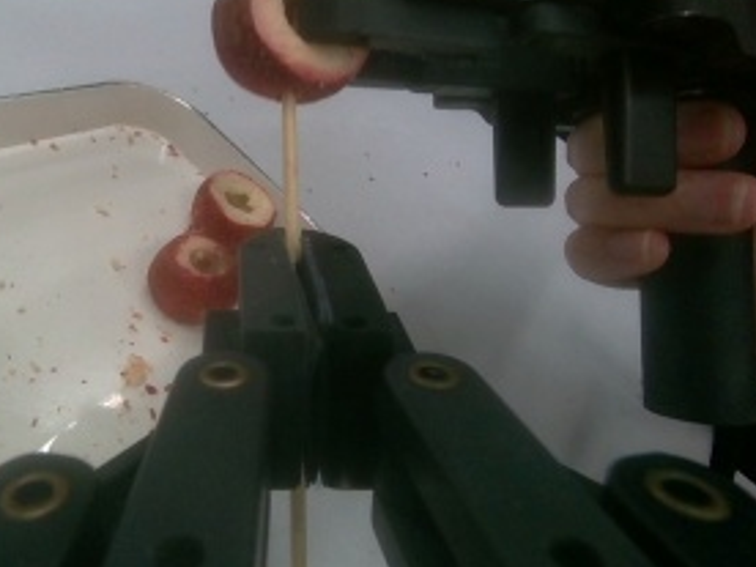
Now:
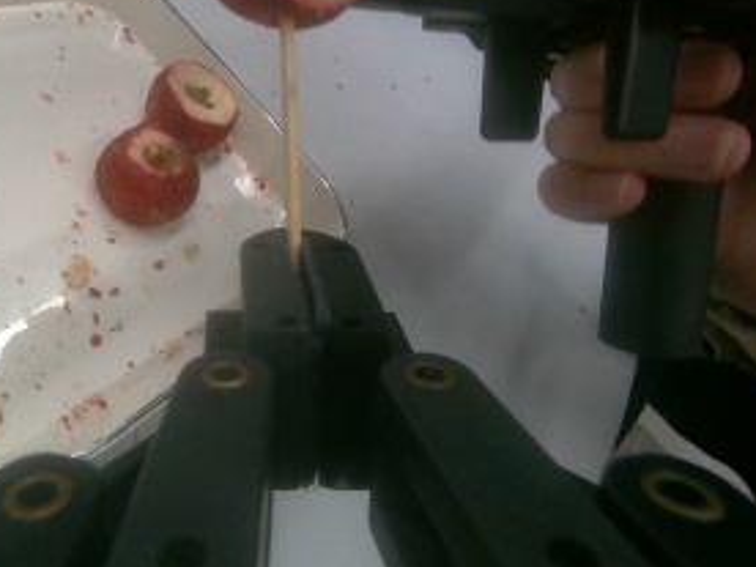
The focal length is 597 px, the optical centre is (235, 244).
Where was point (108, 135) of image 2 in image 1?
[158, 243]
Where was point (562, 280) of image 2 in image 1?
[618, 354]
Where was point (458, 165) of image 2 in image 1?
[497, 245]
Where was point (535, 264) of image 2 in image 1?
[586, 339]
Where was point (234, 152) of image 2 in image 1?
hidden
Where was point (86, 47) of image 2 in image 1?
[136, 165]
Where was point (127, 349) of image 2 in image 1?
hidden
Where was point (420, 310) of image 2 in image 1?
hidden
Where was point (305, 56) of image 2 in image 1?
[337, 153]
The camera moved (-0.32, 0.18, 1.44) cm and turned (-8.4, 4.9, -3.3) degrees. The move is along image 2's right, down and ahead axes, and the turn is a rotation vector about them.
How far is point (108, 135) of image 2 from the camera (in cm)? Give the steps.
Match in image 1: (158, 243)
Lens distortion: small
With the camera's turn undone = (158, 243) rotated by (8.4, -4.9, 3.3) degrees = (107, 148)
Disparity in y = 148 - 135 = 13 px
Pixels from centre = 148 - 244 = -96 px
Depth = (focal length * move down - pixels from centre * move ahead) / disparity = (597 * 0.18 - (-96) * 1.44) / 13 = (107.46 - (-138.24)) / 13 = 245.7 / 13 = 18.9 cm
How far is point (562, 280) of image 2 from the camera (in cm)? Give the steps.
Match in image 1: (618, 354)
Lens distortion: small
With the camera's turn undone = (618, 354) rotated by (8.4, -4.9, 3.3) degrees = (540, 281)
Disparity in x = 540 - 562 = -22 px
Pixels from centre = 540 - 235 = 305 px
Depth = (focal length * move right - pixels from centre * move ahead) / disparity = (597 * (-0.32) - 305 * 1.44) / (-22) = (-191.04 - 439.2) / (-22) = -630.24 / (-22) = 28.6 cm
